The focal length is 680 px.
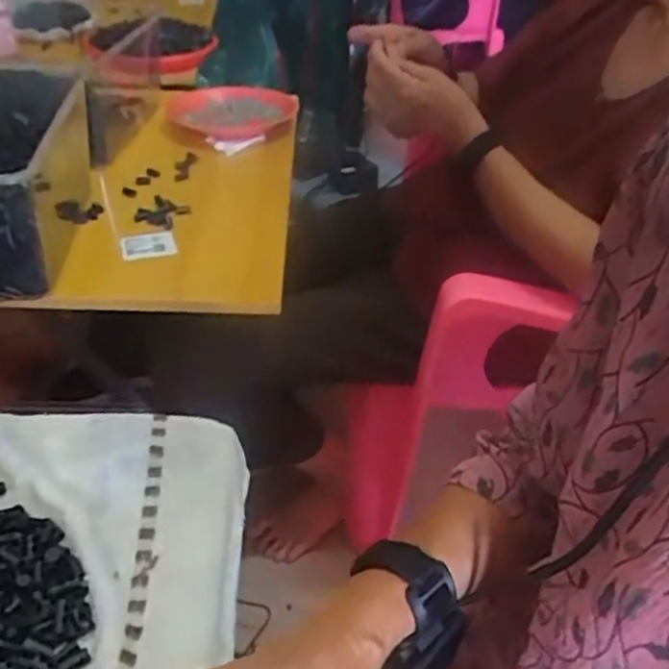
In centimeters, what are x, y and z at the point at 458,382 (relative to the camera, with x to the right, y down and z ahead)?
(15.1, 5.8, 82.9)

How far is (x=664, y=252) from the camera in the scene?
10.77 inches

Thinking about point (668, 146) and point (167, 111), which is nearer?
point (668, 146)

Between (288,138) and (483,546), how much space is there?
2.501 feet

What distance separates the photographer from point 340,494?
1024 millimetres

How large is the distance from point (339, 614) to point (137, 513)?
0.188 metres

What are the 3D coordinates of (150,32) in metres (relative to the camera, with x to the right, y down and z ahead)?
(-0.294, -0.483, 1.094)

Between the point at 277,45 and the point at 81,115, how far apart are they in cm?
144.8

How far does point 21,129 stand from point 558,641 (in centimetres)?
76.4

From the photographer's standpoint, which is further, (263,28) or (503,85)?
(263,28)

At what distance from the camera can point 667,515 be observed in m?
0.269

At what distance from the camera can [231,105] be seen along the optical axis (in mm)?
1034

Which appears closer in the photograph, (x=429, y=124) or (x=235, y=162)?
(x=429, y=124)

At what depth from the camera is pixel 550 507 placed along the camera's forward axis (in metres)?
0.440

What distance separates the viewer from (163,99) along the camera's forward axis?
1103 millimetres

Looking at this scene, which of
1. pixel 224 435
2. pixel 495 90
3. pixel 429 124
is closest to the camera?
pixel 224 435

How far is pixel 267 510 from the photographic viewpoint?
3.328 ft

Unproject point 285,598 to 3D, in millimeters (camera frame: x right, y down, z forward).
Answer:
(-70, 379, 982)

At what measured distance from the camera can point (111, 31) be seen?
138.1 cm

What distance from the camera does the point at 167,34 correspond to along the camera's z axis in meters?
1.164

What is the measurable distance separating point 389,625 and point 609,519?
0.452 feet

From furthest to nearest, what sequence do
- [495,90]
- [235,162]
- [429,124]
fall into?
[235,162]
[495,90]
[429,124]

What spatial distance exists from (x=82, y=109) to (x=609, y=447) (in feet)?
2.602
